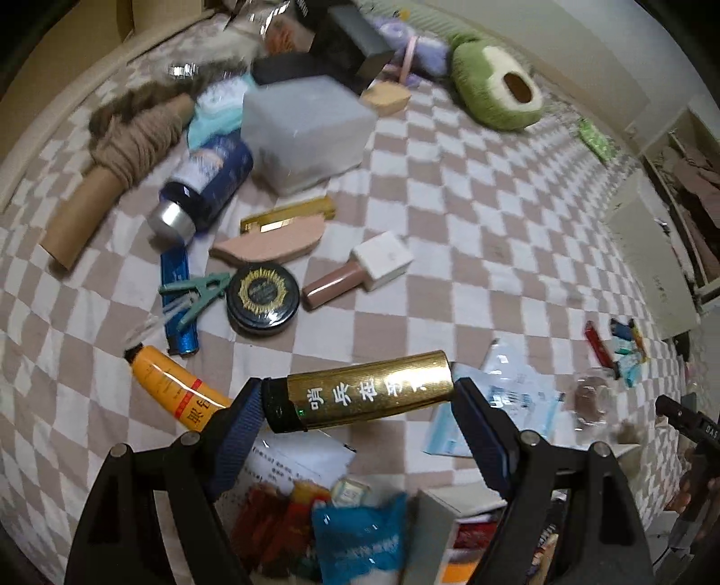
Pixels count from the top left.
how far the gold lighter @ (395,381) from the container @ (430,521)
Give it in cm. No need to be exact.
~10 centimetres
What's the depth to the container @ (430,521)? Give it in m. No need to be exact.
~0.13 metres
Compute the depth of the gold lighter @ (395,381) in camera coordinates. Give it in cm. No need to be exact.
~11 centimetres
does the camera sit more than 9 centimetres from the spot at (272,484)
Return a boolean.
true
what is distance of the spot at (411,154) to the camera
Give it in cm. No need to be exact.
~27 centimetres
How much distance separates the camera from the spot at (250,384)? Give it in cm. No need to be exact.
~11 centimetres
